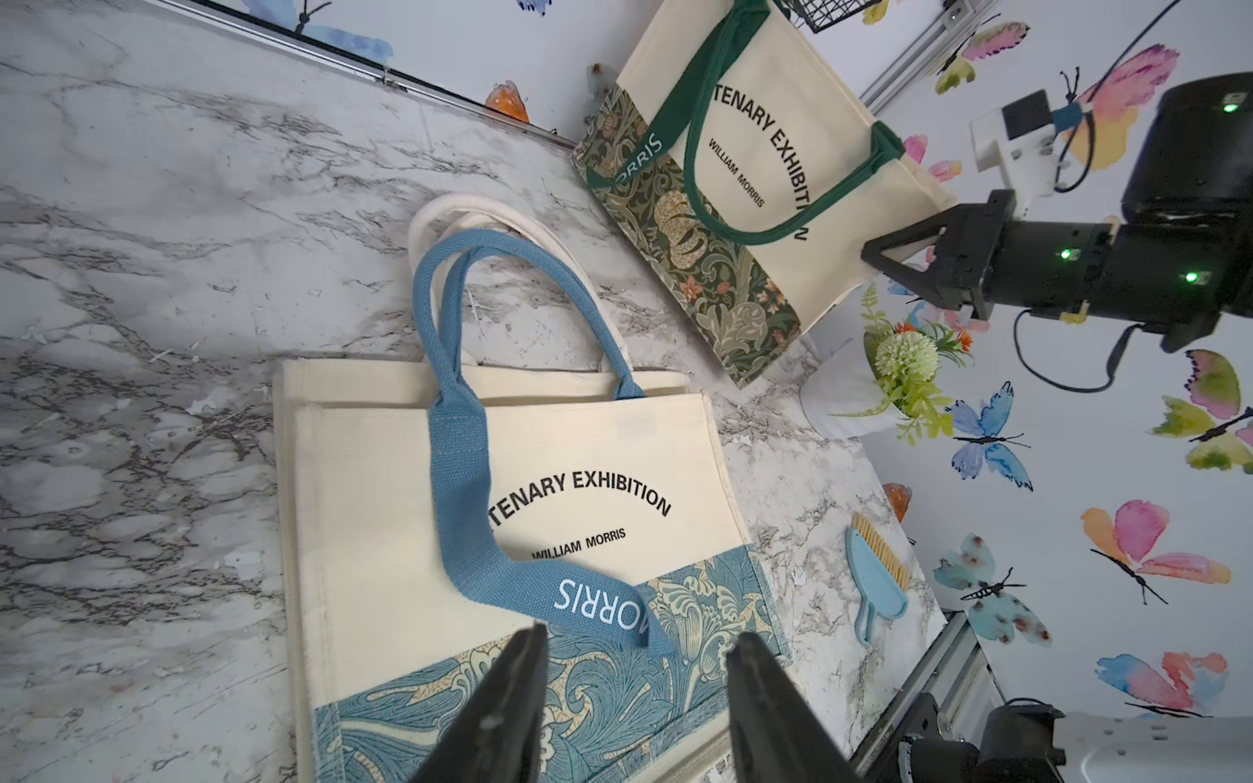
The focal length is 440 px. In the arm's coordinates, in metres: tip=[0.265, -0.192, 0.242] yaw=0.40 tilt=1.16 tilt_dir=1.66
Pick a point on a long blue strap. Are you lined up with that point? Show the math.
Long blue strap: at (555, 591)
Going straight down, the gripper lands at: (411, 688)
Error right in the picture ≈ 0.077 m
Error up in the picture ≈ 0.054 m
Picture right, in the arm's axes = (cos(yaw), sin(yaw)) = (cos(0.40), sin(0.40)) = (0.921, 0.389)
Picture up, in the arm's axes = (-sin(yaw), cos(yaw)) = (-0.389, 0.921)
Move = error right × picture right + error up × picture up = 0.077 × (0.921, 0.389) + 0.054 × (-0.389, 0.921) = (0.050, 0.080) m
Goal = tip + move = (0.265, -0.192) + (0.050, 0.080) = (0.315, -0.112) m
Length of the move = √(0.050² + 0.080²) = 0.094 m
Lined up (within 0.02 m)? 0.094 ≥ 0.02, so no
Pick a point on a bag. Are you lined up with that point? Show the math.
Bag: at (811, 181)
Going straight down, the gripper lands at: (411, 688)
Error right in the picture ≈ 0.194 m
Error up in the picture ≈ 0.352 m
Picture right, in the arm's axes = (cos(yaw), sin(yaw)) = (cos(0.40), sin(0.40)) = (0.921, 0.389)
Picture up, in the arm's axes = (-sin(yaw), cos(yaw)) = (-0.389, 0.921)
Move = error right × picture right + error up × picture up = 0.194 × (0.921, 0.389) + 0.352 × (-0.389, 0.921) = (0.042, 0.400) m
Goal = tip + move = (0.265, -0.192) + (0.042, 0.400) = (0.307, 0.208) m
Length of the move = √(0.042² + 0.400²) = 0.402 m
Lined up (within 0.02 m)? 0.402 ≥ 0.02, so no
